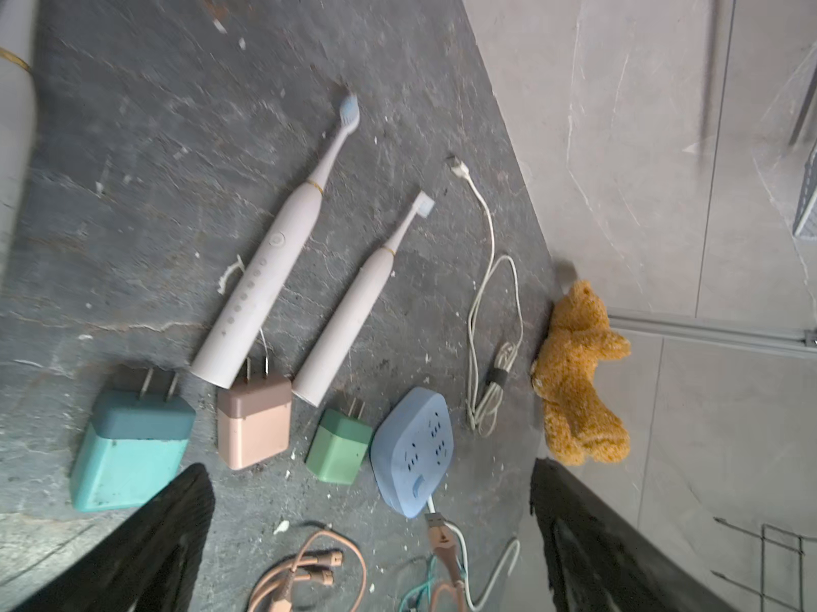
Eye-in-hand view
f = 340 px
If this photo were flipped left-to-right, would the teal charger at pixel <135, 442> be to the right or left of the green charger at pixel <339, 447>?
Answer: right
Trading the positions of the green charger at pixel <339, 447> and the teal charger at pixel <135, 442>, which of them, the teal charger at pixel <135, 442> or the green charger at pixel <339, 447>, moves to the right?
Answer: the teal charger
